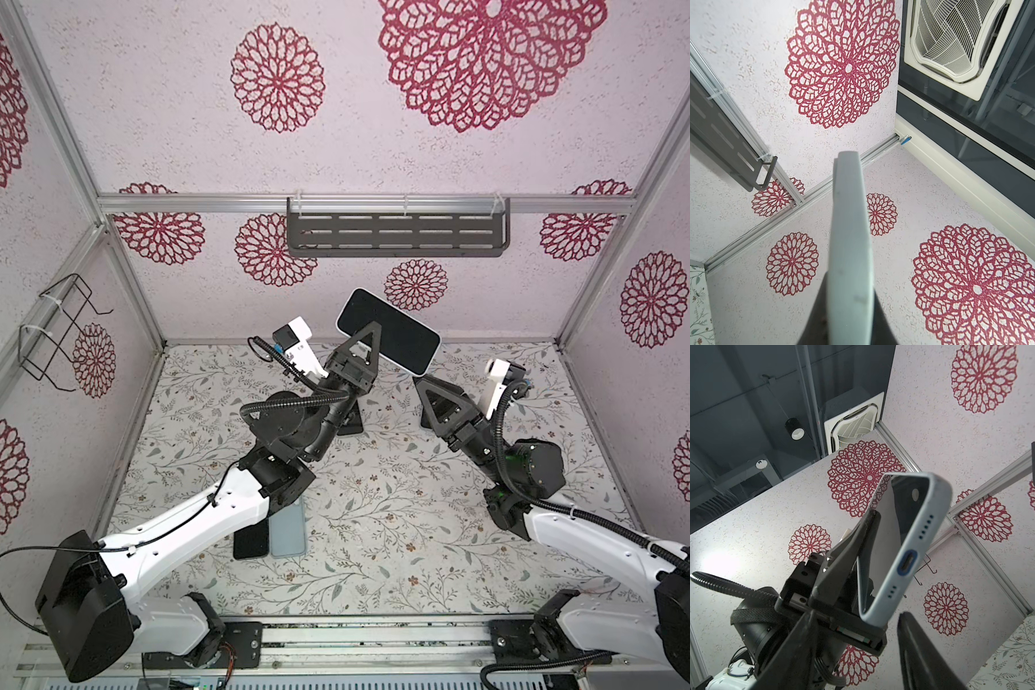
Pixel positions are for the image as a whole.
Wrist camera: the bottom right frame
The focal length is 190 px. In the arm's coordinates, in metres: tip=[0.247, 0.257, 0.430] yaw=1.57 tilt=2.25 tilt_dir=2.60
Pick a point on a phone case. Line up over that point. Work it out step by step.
Phone case: at (912, 554)
Spot straight below the gripper: (856, 622)
Offset right in the image ≈ 0.035 m
Offset up in the image ≈ -0.024 m (as if seen from straight overhead; perspective puts the point's pixel above the landing spot)
Image right, in the arm's axes = (cos(yaw), sin(yaw)) = (cos(1.57), sin(1.57)) = (0.001, 1.000)
Image up, in the arm's axes = (-sin(yaw), cos(yaw)) = (-1.000, 0.001)
Move = offset right * image right + offset up * image up = 0.035 * (0.001, 1.000) + (-0.024) * (-1.000, 0.001) = (0.024, 0.035) m
Goal = tip + move = (0.247, 0.257) + (0.024, 0.035) = (0.271, 0.292) m
Distance to move = sqrt(0.024^2 + 0.035^2) = 0.042 m
Lined up before moving (within 0.02 m)? 0.042 >= 0.02, so no
